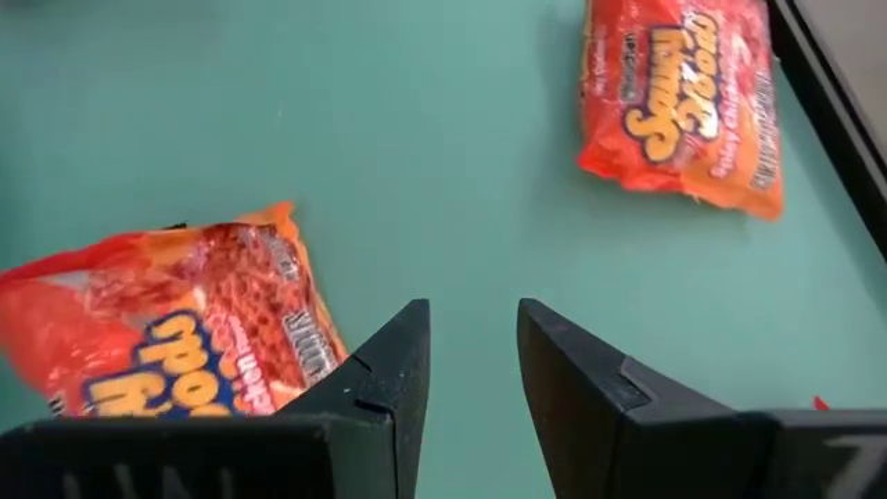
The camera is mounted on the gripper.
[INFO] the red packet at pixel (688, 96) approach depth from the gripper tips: 15.3 cm.
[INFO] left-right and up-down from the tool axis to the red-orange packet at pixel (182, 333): Left 11.2 cm; down 3.6 cm.
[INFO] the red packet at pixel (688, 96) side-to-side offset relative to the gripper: Right 11.8 cm.
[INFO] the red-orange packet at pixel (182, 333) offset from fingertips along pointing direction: 5.7 cm.
